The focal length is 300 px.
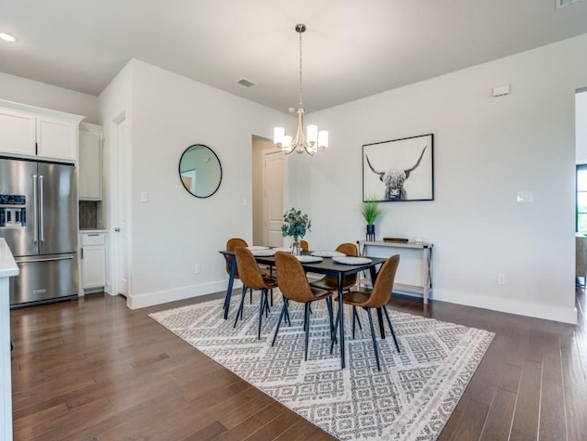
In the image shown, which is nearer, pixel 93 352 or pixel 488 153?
pixel 93 352

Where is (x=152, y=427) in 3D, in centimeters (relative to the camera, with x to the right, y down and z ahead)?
(-74, 109, 159)

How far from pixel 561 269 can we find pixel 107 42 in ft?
17.6

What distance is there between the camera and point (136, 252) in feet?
11.8

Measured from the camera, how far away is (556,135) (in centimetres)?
317

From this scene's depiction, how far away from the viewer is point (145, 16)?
108 inches

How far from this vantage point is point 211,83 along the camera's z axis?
4162 mm

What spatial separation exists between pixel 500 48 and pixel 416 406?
12.0ft

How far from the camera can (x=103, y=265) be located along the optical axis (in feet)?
14.2

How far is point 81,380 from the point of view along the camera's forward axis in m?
2.04

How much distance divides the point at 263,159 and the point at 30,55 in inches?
146

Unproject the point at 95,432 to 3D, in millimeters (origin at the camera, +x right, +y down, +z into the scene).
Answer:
(-1016, 1087, 1554)

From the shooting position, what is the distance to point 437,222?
3978 mm

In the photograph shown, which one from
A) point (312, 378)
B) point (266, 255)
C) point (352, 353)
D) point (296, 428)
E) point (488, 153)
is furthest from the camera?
point (488, 153)

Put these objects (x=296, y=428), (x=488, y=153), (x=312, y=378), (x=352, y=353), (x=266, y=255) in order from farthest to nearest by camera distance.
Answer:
(x=488, y=153)
(x=266, y=255)
(x=352, y=353)
(x=312, y=378)
(x=296, y=428)

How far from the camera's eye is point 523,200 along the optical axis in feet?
11.1

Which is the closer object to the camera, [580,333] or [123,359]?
[123,359]

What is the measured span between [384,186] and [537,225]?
6.03 ft

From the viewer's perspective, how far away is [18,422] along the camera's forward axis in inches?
63.7

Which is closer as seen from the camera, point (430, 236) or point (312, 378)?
point (312, 378)

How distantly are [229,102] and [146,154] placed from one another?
152 cm

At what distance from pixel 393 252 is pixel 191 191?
2975 mm

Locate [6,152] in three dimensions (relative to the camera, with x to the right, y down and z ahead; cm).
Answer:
(-338, -80, 357)
